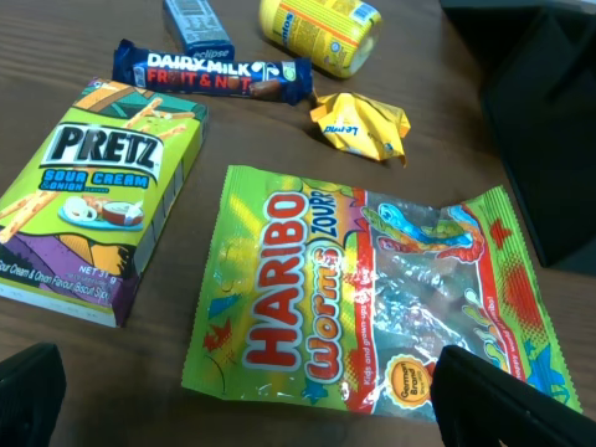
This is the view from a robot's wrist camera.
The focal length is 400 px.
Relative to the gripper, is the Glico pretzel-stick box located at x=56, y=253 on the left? Yep.
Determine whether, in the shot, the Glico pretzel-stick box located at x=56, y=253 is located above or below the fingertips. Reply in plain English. In the shot, the Glico pretzel-stick box located at x=56, y=253 is above the fingertips.
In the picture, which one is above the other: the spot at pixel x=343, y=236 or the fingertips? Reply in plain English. In the picture, the spot at pixel x=343, y=236 is above the fingertips.
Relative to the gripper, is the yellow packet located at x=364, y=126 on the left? Nope.
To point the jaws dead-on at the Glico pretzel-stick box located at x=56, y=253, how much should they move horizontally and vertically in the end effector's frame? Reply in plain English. The sideways and vertical offset from the gripper's axis to the Glico pretzel-stick box located at x=56, y=253 is 8.6 cm to the left and 2.1 cm down.
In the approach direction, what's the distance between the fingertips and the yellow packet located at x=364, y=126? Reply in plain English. In the gripper's forward direction, the gap from the tips to the yellow packet located at x=364, y=126 measures 20.8 cm.
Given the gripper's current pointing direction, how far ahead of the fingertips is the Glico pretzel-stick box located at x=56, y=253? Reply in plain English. The remaining forward travel before the fingers are even with the Glico pretzel-stick box located at x=56, y=253 is 8.9 cm.
